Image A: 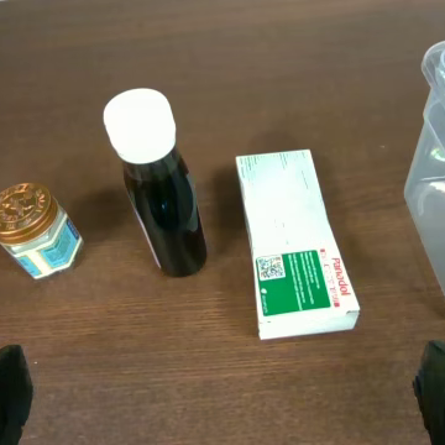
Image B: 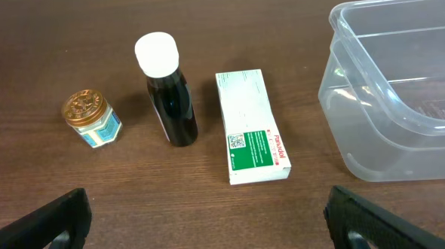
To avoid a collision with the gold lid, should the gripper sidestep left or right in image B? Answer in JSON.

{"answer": "right"}

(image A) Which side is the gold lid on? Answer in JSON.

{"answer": "left"}

